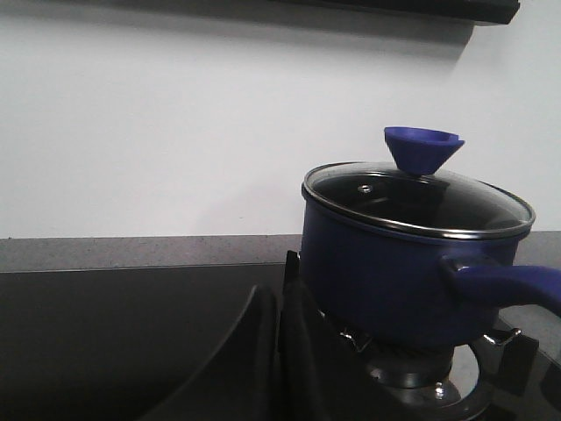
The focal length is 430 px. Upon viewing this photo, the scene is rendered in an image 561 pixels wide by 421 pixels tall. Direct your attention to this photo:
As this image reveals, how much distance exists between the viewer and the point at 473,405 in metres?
0.321

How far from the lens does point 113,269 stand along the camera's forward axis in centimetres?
48.3

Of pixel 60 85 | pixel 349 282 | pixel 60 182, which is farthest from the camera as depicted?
pixel 60 182

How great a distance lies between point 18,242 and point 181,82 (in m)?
0.277

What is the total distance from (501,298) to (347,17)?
1.370 ft

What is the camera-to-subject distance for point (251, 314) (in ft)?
0.304

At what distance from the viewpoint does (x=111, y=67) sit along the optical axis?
0.495m

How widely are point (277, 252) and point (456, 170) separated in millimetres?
302

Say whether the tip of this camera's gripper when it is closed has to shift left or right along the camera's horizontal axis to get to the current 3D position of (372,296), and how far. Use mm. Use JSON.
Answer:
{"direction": "right", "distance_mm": 61}

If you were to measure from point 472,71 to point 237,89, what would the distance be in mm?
328

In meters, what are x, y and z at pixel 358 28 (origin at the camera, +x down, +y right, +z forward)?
(-0.208, 0.097, 0.549)

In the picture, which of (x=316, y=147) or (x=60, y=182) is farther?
(x=316, y=147)

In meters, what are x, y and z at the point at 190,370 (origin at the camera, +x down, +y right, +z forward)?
(0.140, -0.071, 0.344)

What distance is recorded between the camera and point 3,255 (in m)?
0.497

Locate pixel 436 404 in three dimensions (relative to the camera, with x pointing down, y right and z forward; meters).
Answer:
(0.154, 0.113, 0.317)

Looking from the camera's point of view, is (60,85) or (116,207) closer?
(60,85)

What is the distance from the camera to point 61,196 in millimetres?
529

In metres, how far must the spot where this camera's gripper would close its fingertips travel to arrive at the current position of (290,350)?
0.026

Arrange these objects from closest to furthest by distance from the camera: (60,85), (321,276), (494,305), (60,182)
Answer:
(494,305) < (321,276) < (60,85) < (60,182)

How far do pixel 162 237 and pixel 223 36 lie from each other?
267 millimetres

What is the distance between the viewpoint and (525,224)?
0.282m

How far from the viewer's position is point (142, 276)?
474 mm

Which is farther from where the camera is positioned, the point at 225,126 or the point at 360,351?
the point at 225,126

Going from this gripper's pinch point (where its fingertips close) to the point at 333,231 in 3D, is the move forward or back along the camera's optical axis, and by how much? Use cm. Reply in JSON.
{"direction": "forward", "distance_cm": 18.0}

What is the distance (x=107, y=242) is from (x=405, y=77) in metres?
0.446

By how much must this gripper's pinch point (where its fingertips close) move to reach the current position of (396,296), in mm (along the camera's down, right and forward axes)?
(33, 74, 162)

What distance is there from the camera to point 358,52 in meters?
0.559
